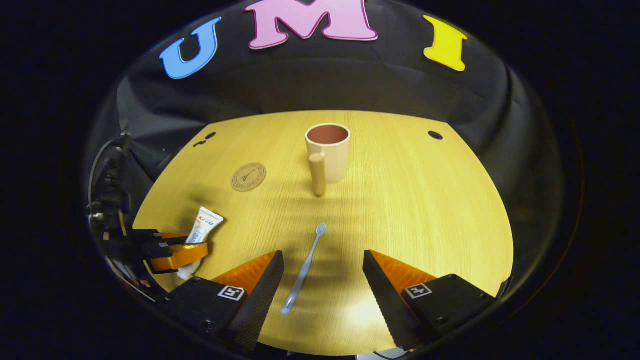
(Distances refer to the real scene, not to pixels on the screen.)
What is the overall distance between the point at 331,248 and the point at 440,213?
0.22 metres

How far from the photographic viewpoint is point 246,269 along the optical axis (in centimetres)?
10.1

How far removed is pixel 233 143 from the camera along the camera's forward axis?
0.45 meters

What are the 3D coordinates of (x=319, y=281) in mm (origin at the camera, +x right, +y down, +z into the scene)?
(-1, 160, 193)

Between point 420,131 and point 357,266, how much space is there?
486mm

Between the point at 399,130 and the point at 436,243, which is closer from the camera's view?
the point at 436,243

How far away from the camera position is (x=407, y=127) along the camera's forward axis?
445 millimetres

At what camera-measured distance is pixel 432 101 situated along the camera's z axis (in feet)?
1.27

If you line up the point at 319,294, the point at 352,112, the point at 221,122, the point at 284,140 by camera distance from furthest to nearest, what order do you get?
1. the point at 221,122
2. the point at 352,112
3. the point at 284,140
4. the point at 319,294

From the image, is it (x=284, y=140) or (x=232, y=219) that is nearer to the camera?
(x=232, y=219)

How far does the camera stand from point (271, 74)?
375mm

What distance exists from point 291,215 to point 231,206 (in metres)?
0.14

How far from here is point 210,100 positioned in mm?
452

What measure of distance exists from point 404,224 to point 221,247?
0.33 meters

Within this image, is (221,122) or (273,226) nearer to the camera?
(273,226)

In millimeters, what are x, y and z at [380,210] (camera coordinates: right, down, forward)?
(106, 53, 264)

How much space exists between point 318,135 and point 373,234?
8.76 inches

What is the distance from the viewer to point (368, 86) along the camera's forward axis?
0.40 meters

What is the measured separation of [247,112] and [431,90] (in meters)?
0.70

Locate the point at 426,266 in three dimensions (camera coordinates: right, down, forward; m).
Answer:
(0.172, 0.151, 0.183)

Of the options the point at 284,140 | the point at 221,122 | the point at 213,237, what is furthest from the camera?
the point at 221,122

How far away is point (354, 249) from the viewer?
223 millimetres

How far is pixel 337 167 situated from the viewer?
0.28 m
